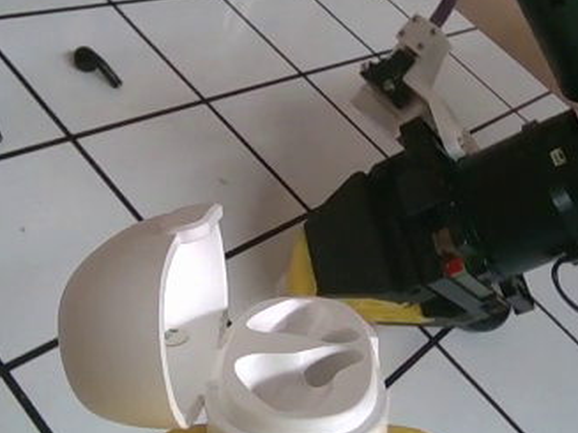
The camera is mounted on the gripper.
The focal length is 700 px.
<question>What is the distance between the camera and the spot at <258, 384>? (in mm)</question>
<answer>Approx. 83 millimeters.</answer>
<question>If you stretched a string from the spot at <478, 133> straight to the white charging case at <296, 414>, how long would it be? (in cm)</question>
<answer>Approx. 52.4 centimeters.</answer>
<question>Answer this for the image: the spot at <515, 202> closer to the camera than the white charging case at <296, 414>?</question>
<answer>No.</answer>
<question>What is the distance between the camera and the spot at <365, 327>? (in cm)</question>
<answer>Approx. 9.2 centimeters.</answer>
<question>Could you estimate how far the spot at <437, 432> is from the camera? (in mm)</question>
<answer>Approx. 342 millimeters.</answer>
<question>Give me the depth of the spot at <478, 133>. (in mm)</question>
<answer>Approx. 569 millimeters.</answer>
